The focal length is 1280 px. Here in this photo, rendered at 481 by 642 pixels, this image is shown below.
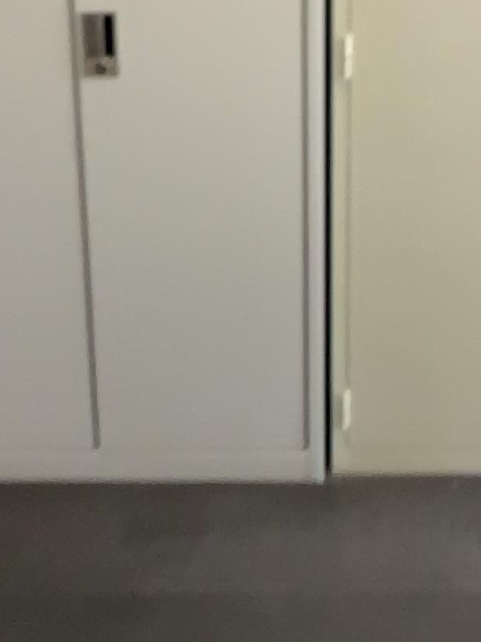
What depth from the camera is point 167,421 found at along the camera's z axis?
290 centimetres

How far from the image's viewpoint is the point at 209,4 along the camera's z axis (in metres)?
2.48

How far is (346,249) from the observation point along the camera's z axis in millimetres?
2727

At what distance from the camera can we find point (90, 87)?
2571 millimetres

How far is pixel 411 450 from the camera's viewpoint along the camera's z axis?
2919 millimetres

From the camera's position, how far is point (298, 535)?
2.73 m

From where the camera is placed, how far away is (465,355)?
111 inches

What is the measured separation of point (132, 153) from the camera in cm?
263

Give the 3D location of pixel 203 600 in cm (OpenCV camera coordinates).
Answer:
(-7, 52, 252)

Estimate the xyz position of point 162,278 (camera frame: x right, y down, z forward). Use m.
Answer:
(-0.17, -0.09, 2.75)

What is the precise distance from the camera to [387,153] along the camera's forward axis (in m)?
2.63
